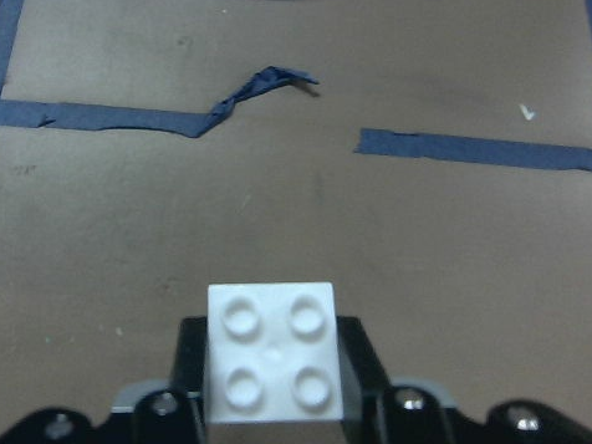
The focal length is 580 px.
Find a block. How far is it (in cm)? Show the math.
Pixel: (272, 337)
Opposite edges: (271, 283), (274, 420)
Size in pixels = √((274 - 271)² + (420 - 283)²) = 137 px
Real size ≈ 3.1 cm
Depth = focal length × real size / size in pixels = 580 × 3.1 / 137 = 13.1 cm
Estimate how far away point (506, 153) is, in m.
0.217
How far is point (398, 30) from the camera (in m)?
0.233
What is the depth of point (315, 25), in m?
0.231
